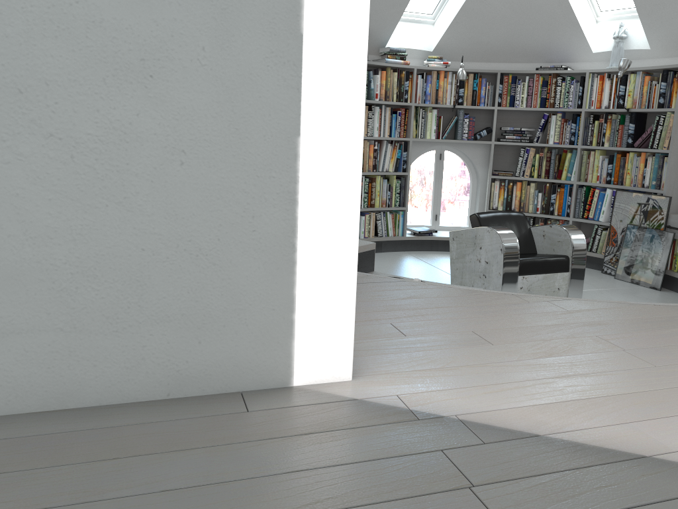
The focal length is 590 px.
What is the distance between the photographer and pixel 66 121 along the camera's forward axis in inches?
48.6

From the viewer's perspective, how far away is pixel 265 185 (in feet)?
4.56

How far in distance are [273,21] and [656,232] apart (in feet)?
17.2

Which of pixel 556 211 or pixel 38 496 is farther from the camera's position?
pixel 556 211

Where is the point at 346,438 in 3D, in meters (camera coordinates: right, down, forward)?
(0.02, 0.43, 1.26)

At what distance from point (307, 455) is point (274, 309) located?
38 cm

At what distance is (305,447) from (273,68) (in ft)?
2.74

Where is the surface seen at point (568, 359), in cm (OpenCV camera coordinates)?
(69, 37, 177)

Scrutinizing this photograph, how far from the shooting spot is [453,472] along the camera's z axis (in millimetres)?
1155

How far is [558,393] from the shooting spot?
1531mm

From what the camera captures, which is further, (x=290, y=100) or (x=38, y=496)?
(x=290, y=100)

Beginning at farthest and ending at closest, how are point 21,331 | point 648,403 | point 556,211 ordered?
point 556,211, point 648,403, point 21,331

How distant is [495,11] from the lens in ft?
19.8

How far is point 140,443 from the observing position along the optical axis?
3.98ft

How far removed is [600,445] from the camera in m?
1.28

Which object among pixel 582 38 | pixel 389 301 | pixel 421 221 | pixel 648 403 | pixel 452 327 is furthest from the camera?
pixel 421 221

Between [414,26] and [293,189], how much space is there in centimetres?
561

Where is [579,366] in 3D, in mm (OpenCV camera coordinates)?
(703, 379, 1715)

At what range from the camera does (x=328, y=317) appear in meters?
1.50

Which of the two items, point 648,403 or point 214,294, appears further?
point 648,403

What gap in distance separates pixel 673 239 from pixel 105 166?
542cm

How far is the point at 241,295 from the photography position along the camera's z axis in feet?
4.66

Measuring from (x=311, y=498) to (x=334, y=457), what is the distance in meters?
0.14
